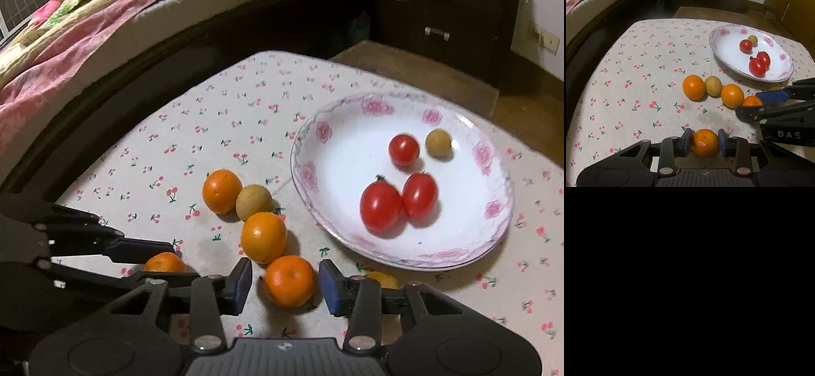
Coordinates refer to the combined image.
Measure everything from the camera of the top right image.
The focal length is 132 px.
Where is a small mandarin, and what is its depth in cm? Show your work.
Pixel: (704, 145)
Edges: (704, 128), (704, 157)
Span in pixels = 157 - 128 = 29 px
Real span ≈ 3.3 cm
Distance from the camera = focal length × real span / span in pixels = 132 × 3.3 / 29 = 15.0 cm
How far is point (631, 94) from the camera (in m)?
0.19
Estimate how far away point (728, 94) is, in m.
0.18
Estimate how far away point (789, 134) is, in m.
0.09
